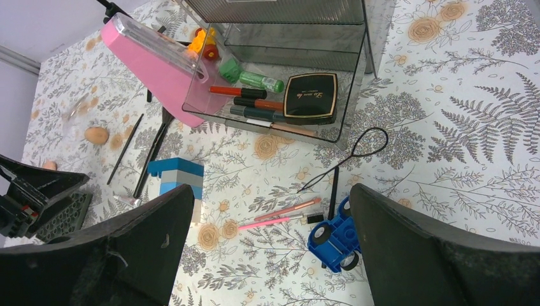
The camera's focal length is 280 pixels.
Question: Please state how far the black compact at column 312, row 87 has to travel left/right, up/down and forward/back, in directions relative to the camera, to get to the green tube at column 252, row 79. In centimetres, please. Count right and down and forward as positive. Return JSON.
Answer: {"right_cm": -7.8, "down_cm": -2.4, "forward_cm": 5.1}

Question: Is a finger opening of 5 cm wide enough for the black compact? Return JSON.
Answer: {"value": false}

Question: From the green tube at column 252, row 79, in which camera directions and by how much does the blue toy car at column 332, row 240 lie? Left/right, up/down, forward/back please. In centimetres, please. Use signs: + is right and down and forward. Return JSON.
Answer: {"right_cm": 9.9, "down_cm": 20.8, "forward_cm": -6.9}

